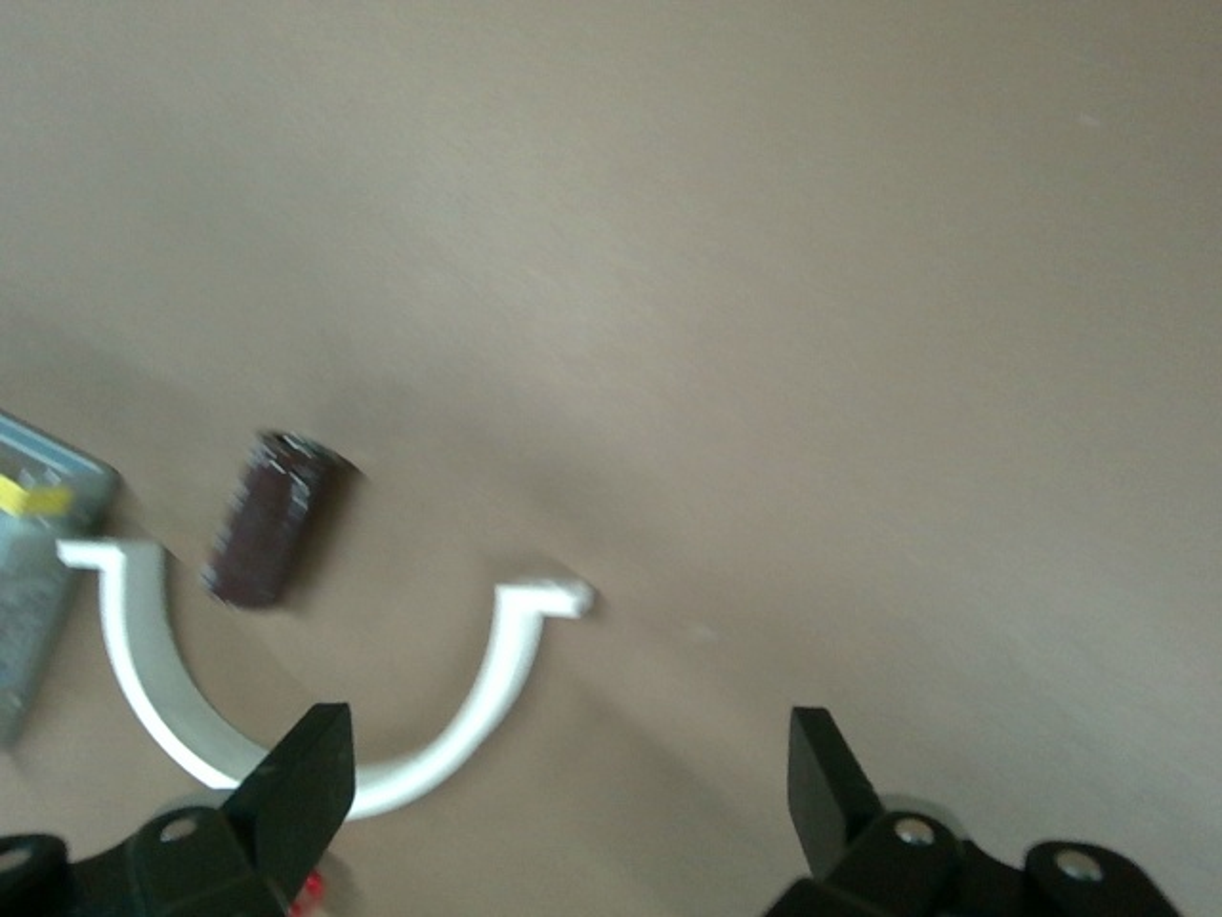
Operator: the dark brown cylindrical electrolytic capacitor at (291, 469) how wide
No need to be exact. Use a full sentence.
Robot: In reality, the dark brown cylindrical electrolytic capacitor at (291, 469) is 27 mm wide.
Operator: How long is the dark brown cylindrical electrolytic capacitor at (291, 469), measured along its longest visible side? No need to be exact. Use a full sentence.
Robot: The estimated length of the dark brown cylindrical electrolytic capacitor at (291, 469) is 64 mm.
